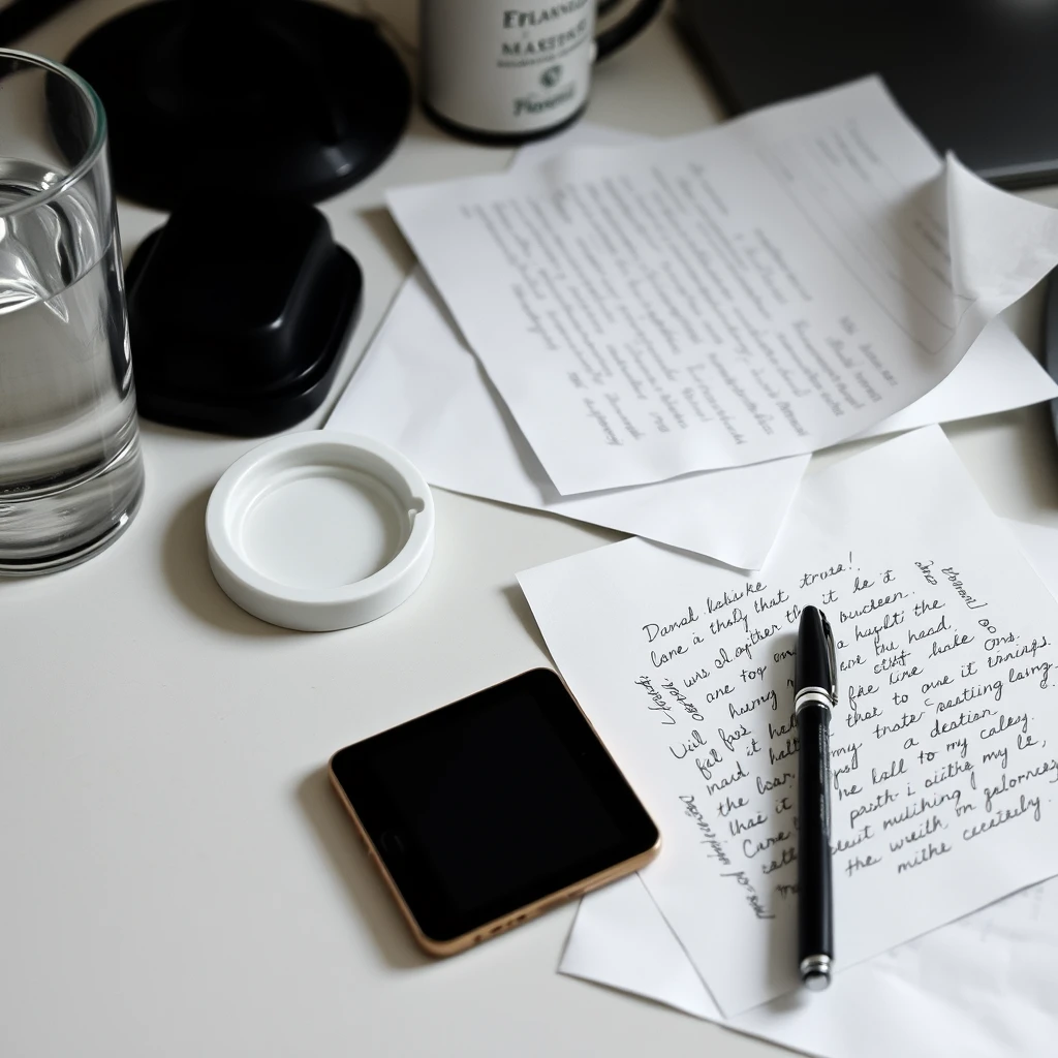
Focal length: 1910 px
the smartphone at 492,811 ↔ the pen clip at 832,657 distance (inches)	5.4
Distance (the black pen at 812,797, the pen cap at 813,652) (inches)	2.3
viewer distance to the pen clip at 832,657 (inches)	27.2
depth of the black pen at 812,797 (inches)	25.8
the smartphone at 492,811 observed depth (inches)	25.6
the pen cap at 813,652 depth from viewpoint (inches)	27.1
estimated depth of the spot at pixel 272,311 (inches)	29.3
